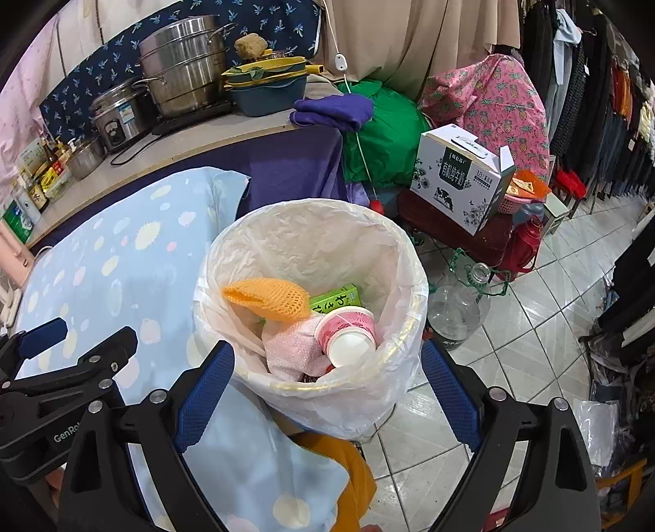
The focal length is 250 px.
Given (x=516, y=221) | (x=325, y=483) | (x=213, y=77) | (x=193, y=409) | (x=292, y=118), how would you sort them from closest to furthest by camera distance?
(x=193, y=409), (x=325, y=483), (x=292, y=118), (x=213, y=77), (x=516, y=221)

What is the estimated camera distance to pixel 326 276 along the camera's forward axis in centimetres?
44.6

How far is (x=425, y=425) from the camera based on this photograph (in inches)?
30.92

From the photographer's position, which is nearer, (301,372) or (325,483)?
(325,483)

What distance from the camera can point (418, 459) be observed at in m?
0.710

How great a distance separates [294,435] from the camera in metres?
0.386

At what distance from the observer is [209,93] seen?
0.569 meters

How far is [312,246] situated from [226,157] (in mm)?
402

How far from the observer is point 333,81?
77.8 cm

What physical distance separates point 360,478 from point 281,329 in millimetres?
331

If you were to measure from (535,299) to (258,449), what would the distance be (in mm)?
1466

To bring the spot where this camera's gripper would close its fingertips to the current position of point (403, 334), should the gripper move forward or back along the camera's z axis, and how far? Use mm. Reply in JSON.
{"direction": "forward", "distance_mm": 91}

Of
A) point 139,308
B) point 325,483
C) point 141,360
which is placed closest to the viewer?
point 325,483

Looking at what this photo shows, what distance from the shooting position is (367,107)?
0.513 m

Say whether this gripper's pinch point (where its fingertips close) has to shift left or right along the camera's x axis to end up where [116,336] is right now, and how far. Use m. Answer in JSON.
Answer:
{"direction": "left", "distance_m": 0.128}

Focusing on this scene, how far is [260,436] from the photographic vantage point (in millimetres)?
209

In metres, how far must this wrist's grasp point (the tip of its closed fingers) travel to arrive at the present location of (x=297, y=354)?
0.206

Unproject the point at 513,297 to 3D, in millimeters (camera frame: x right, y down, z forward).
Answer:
(963, 115, 1067)

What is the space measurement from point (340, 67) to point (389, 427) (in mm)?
1203

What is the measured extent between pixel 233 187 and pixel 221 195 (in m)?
0.042

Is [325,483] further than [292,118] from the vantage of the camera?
No

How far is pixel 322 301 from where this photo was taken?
41.2cm

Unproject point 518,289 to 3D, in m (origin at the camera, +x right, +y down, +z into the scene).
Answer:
(1.020, 0.077, 1.091)

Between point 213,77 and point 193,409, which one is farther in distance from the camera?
point 213,77

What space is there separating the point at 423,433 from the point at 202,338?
897 mm

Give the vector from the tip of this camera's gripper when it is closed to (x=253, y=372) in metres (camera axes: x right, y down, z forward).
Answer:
(-0.069, 0.051, 0.079)

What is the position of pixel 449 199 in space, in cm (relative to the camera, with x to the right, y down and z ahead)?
(36.2, -22.8, 68.2)
